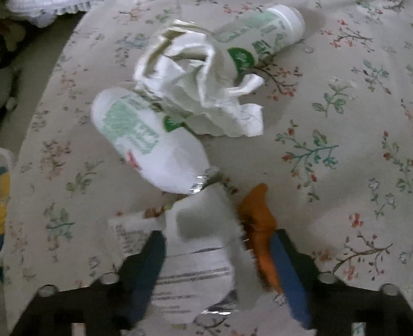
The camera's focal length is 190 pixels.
Who's farther from the camera here, the point at (227, 40) or the point at (148, 37)? Tell me briefly. The point at (148, 37) lies farther out.
Tell which is farther away: the point at (132, 273) or the white printed wrapper located at (195, 261). Tell me briefly. Looks like the white printed wrapper located at (195, 261).
Compute the depth of the point at (338, 258) in camera coordinates. Tell me briefly. I'd estimate 3.6in.
camera to the point at (275, 243) distance pls
Tell me briefly. Somewhere near 3.6in.
i need the depth for the point at (154, 142)
Tell me briefly. The depth is 4.0in.
Compute the norm of the vector from the white printed wrapper located at (195, 261) to the point at (173, 118). Tell me briefly. They're about 3.0in apart.
Report the point-to-point distance between the point at (227, 40) and the point at (132, 273). Tell me briefly. Roughly 5.2in.
